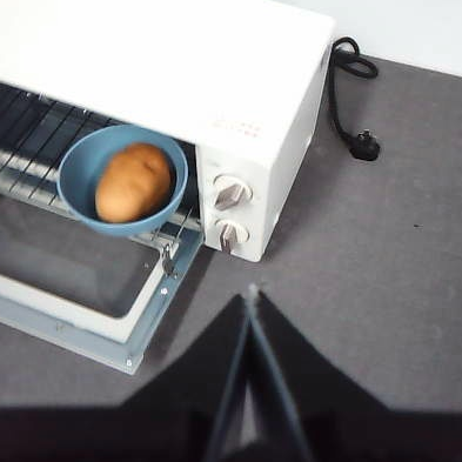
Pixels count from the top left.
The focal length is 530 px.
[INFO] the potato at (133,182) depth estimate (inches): 18.9
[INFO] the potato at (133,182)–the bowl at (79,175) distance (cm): 6.7
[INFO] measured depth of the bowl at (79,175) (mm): 512
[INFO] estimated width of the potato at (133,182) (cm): 7.0
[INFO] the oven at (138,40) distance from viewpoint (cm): 50.2
